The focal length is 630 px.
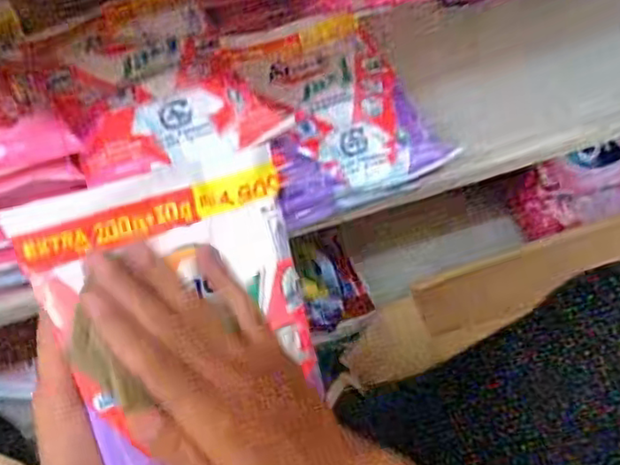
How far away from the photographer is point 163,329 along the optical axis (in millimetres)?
292

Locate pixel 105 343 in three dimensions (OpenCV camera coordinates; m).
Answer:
(-0.096, 0.052, 0.281)

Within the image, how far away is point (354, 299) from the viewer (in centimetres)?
92.1

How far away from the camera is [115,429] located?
280mm

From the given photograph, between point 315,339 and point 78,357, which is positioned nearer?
point 78,357

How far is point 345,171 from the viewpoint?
1.873 feet

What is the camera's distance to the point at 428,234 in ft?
3.396

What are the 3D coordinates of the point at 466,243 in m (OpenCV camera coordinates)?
(0.226, 0.024, 1.019)

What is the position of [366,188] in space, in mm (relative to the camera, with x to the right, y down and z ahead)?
(44, -34, 577)

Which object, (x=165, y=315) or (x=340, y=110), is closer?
(x=165, y=315)

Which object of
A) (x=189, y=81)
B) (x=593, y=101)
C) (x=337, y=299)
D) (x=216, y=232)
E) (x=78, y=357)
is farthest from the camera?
(x=593, y=101)

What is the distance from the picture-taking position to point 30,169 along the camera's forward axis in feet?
1.389

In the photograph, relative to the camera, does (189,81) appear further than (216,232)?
Yes

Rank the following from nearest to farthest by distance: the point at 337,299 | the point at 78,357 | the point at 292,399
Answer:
the point at 78,357
the point at 292,399
the point at 337,299

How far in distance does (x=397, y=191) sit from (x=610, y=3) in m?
0.448

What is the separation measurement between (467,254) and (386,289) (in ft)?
0.420

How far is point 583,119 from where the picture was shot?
94.0cm

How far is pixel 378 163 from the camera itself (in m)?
0.582

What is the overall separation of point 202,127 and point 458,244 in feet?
2.070

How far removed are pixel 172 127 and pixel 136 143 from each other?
0.099ft

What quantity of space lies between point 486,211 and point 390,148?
465mm

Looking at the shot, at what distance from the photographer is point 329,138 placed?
58.2 centimetres

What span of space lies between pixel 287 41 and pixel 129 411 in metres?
0.483
